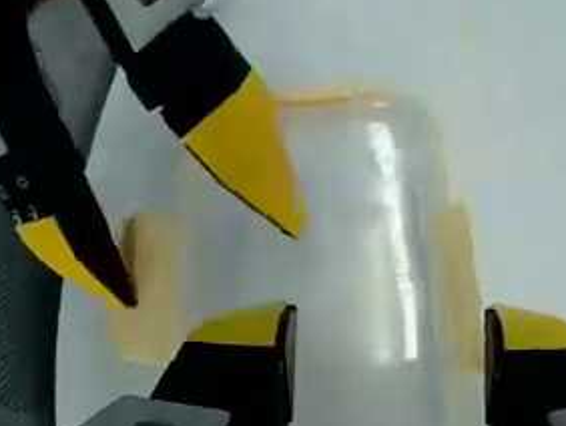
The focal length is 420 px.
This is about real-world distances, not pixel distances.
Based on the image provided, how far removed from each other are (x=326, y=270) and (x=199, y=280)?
72 mm

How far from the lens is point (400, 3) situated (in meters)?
0.29

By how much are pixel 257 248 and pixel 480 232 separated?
0.12m

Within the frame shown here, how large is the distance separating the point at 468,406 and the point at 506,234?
0.10 meters

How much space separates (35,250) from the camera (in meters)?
0.13

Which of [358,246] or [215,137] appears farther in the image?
[358,246]

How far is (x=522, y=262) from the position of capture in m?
0.20

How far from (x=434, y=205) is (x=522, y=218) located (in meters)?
0.05

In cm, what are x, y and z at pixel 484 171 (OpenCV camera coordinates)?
(11.5, -2.1, 22.4)

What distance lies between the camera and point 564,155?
21.4cm

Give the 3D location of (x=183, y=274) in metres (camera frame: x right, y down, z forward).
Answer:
(-0.058, 0.037, 0.242)

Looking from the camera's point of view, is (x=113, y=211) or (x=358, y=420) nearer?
(x=358, y=420)

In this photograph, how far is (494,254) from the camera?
205 mm

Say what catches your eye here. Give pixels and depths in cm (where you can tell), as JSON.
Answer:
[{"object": "container", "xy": [364, 260], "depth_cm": 22.2}, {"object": "latch", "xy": [149, 288]}]

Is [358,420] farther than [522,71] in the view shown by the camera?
No

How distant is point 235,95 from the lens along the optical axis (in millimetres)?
99

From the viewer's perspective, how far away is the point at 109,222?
268mm

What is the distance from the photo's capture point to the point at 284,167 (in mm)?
112
